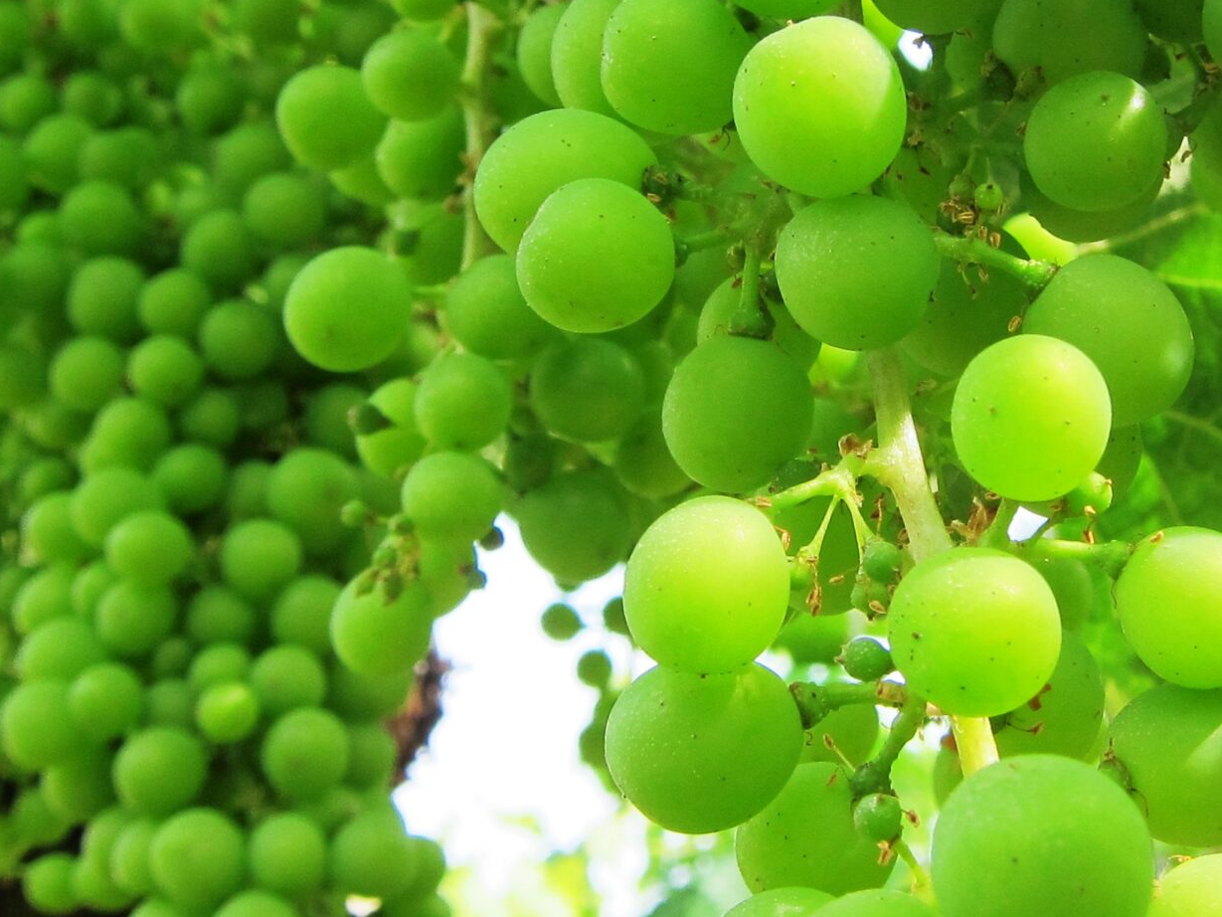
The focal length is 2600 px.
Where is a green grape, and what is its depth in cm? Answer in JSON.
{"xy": [1042, 867], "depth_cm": 16.3}
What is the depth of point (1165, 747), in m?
0.180
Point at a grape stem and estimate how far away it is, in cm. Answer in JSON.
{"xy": [905, 465], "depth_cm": 18.5}
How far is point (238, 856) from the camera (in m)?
0.294
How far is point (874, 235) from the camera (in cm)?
18.3
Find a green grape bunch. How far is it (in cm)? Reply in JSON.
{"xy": [120, 455], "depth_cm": 30.9}
